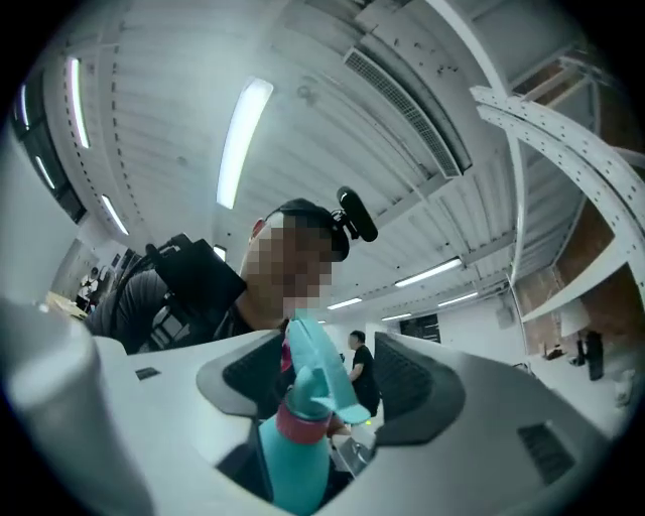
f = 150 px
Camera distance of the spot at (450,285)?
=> 3.73 m
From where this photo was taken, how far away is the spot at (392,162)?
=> 1.10 m
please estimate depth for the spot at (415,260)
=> 2.76 m
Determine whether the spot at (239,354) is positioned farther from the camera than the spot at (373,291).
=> no
